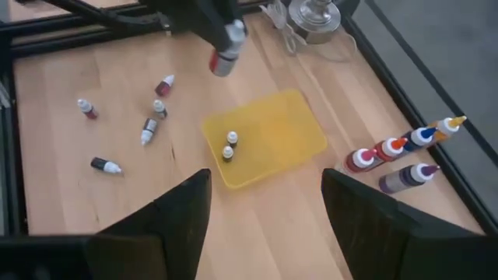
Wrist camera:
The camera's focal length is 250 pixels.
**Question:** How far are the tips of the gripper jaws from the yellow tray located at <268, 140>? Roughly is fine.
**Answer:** I estimate 15 in.

